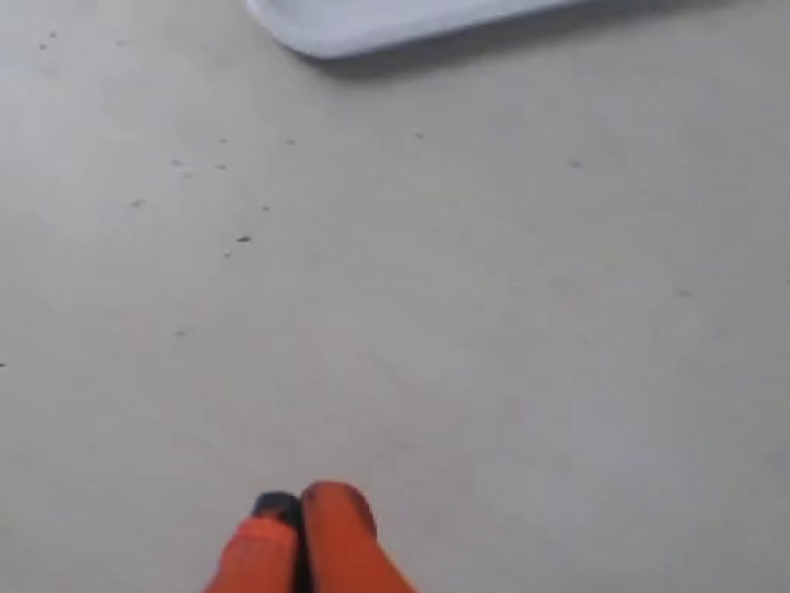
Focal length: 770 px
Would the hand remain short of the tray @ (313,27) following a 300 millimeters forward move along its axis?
no

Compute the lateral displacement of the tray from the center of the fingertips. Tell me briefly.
For the tray: 7 millimeters to the right.

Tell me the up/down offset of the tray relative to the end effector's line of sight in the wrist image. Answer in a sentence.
Offset is 82 millimeters up.

